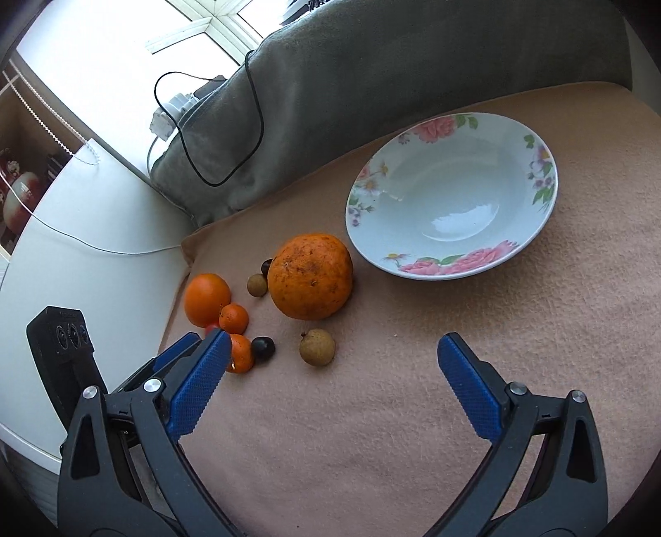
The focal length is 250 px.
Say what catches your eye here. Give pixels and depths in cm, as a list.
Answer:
- flowered bowl [438, 120]: 21.2 cm

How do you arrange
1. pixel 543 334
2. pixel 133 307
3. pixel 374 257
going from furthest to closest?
1. pixel 133 307
2. pixel 374 257
3. pixel 543 334

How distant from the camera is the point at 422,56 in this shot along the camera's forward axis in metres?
0.182

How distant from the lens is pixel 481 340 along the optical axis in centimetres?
12.8

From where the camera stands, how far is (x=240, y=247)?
389 mm

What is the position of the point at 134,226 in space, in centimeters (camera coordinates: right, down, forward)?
(-40.2, -6.9, 39.9)

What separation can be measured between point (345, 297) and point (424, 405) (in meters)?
0.101

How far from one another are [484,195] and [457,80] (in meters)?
0.144

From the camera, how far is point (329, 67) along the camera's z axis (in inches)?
8.08

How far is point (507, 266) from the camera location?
0.139 meters

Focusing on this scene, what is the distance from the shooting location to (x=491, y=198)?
0.545 ft

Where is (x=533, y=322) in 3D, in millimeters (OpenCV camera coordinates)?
(118, 36, 111)

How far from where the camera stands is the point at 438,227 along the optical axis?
0.615 feet

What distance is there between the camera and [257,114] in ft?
0.898

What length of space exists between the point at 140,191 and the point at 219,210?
0.197 metres

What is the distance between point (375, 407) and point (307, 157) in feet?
0.956

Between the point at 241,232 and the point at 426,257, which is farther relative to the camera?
the point at 241,232

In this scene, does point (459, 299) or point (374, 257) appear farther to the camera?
point (374, 257)
